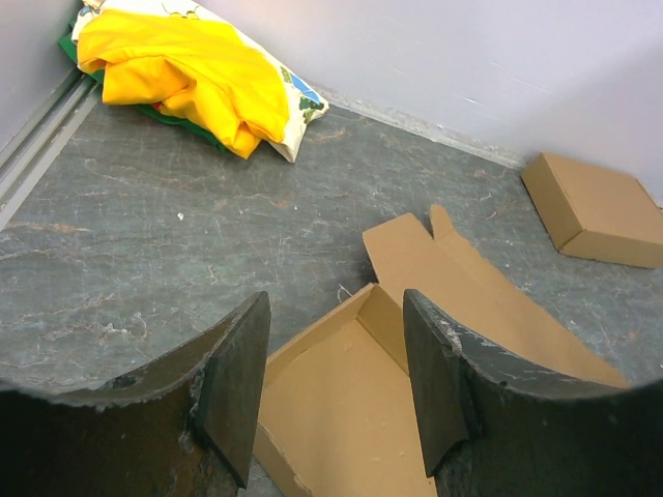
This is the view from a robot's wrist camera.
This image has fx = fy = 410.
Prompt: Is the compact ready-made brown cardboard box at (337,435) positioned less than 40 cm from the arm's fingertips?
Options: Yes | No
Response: Yes

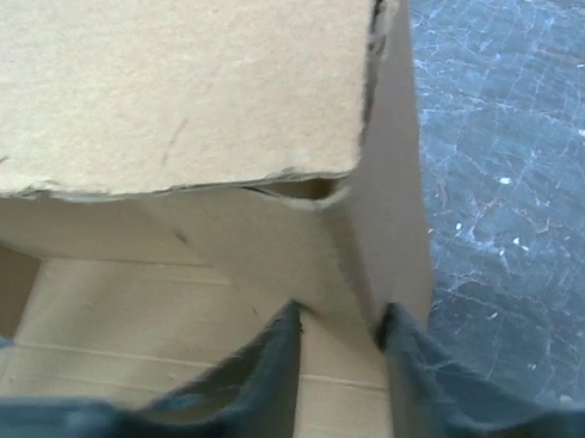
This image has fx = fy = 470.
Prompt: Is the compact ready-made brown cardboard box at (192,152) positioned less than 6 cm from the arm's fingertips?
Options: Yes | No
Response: No

